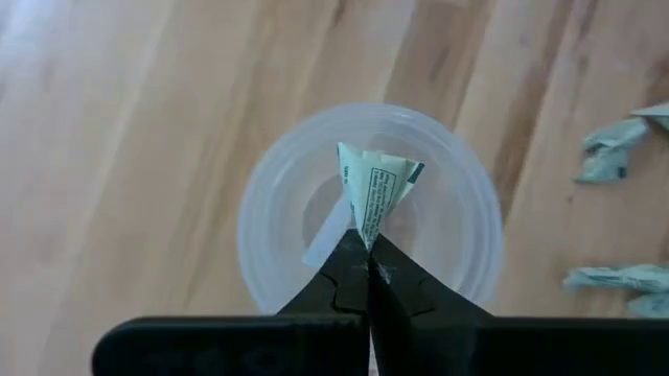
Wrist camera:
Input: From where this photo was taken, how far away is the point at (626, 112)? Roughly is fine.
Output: The distance between the lens and the point at (626, 112) is 194 mm.
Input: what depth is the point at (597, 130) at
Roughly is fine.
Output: The range from the camera to the point at (597, 130) is 193 mm.
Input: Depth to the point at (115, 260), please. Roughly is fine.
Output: The camera sees the point at (115, 260) at a depth of 186 mm.
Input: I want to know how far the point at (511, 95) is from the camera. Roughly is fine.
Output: The range from the camera to the point at (511, 95) is 194 mm.
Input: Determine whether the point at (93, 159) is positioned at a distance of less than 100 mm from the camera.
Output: No
